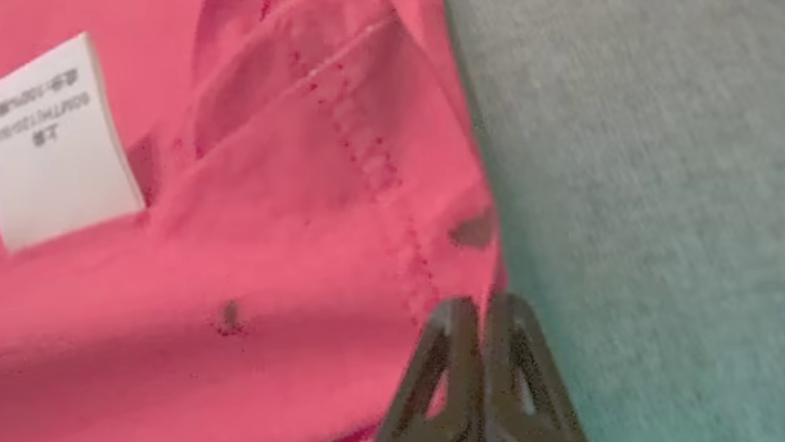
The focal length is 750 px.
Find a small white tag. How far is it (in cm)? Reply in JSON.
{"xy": [59, 169], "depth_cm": 12.9}
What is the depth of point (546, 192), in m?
0.142
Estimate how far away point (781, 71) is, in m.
0.140
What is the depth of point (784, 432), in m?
0.118
